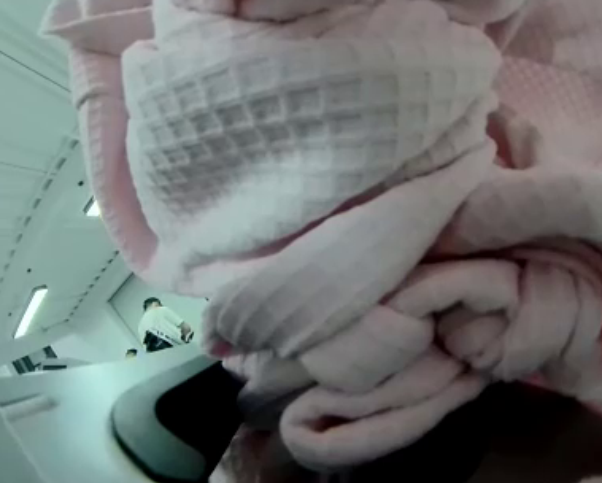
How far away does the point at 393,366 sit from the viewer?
0.067 meters

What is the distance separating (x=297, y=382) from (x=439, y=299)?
0.175 feet

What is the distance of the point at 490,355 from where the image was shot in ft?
0.219

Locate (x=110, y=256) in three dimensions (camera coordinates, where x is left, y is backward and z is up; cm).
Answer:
(324.9, -347.7, -28.7)

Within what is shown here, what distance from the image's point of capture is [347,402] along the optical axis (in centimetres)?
6.8

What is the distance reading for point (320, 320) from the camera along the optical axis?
0.070 metres

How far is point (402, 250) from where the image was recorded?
0.227ft

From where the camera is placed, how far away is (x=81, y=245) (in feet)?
9.605

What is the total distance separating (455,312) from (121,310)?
5305 millimetres

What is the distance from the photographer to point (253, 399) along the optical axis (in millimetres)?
80

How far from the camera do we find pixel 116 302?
12.850 feet

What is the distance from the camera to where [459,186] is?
0.069 m

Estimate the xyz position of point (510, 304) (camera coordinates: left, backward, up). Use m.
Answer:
(-0.072, -0.066, -0.023)

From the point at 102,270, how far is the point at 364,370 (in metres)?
5.029

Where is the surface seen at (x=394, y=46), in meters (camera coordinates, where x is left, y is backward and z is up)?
(-0.028, -0.057, 0.058)
